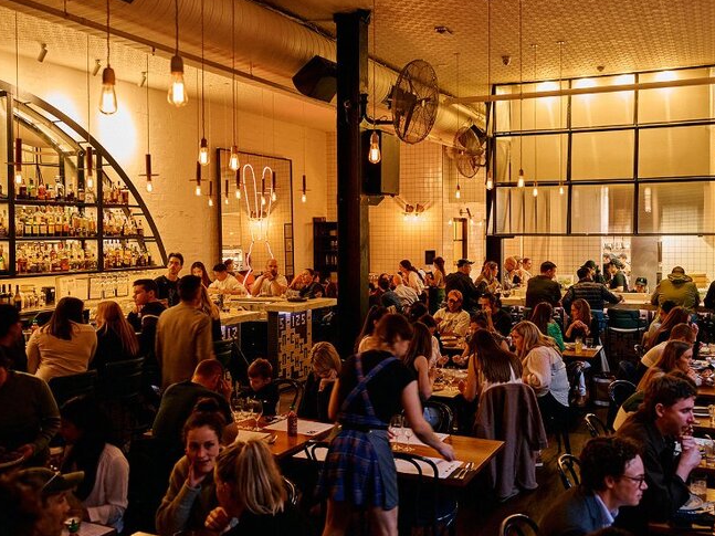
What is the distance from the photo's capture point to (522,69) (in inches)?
424

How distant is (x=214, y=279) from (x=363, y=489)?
10.1m

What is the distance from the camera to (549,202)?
11702 mm

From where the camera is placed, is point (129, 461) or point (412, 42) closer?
point (129, 461)

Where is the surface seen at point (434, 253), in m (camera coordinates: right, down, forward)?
(1.74, -0.32, 16.58)

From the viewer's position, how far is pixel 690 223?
1071 cm

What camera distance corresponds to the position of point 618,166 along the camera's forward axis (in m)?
11.2

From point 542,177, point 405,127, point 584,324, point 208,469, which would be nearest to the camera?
point 208,469

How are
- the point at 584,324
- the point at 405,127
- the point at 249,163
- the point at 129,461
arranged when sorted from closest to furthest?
the point at 129,461
the point at 405,127
the point at 584,324
the point at 249,163

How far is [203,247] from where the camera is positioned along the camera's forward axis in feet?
44.5

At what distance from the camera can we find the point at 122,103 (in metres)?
11.8

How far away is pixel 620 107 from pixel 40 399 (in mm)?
9395

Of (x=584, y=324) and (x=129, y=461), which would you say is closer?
(x=129, y=461)

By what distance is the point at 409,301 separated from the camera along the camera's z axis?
453 inches

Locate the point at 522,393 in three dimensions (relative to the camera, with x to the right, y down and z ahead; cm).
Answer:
(120, 92, 537)

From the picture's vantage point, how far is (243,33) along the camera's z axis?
23.0 ft

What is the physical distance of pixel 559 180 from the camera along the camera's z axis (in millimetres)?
11543

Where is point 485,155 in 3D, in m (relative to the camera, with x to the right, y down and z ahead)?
(2.11, -1.85, 12.09)

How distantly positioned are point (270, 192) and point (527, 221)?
5.71 metres

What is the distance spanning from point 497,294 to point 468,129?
2627 mm

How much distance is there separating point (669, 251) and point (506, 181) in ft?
15.0

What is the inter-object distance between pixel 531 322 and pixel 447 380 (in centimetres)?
101

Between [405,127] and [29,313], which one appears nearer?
[405,127]
